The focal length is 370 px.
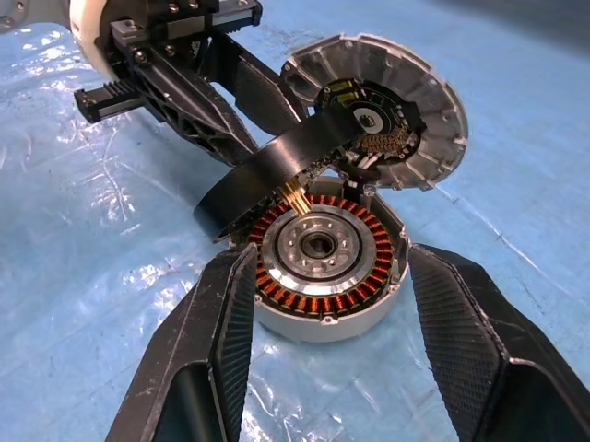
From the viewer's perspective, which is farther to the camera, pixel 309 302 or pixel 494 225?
pixel 494 225

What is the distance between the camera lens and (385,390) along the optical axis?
0.165 metres

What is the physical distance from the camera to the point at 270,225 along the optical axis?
17.6 cm

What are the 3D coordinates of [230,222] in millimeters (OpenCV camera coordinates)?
(-22, 0, 130)

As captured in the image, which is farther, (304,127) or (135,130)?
(135,130)

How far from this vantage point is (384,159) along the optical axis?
0.165 metres

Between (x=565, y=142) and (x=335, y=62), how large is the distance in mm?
235

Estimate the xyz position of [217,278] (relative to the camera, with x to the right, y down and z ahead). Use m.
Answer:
(-0.016, 0.012, 0.078)

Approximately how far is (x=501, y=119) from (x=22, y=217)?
0.365 meters

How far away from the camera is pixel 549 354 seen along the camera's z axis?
61 millimetres

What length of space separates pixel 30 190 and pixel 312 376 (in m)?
0.235

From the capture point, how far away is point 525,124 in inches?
11.49

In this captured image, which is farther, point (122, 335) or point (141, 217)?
point (141, 217)

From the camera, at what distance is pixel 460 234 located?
0.732 feet

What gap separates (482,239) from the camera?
0.220 metres

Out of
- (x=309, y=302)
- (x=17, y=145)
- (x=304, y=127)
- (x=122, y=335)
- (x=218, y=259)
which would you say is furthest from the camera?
(x=17, y=145)

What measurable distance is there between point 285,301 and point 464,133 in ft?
0.321

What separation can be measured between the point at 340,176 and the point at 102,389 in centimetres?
15.3

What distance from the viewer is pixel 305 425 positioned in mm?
156

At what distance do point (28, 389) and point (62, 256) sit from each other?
7.7 cm

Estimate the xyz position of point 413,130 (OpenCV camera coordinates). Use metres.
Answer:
(0.048, -0.037, 0.144)

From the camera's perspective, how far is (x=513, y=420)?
0.063m

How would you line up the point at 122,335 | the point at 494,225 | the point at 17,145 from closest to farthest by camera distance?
the point at 122,335
the point at 494,225
the point at 17,145
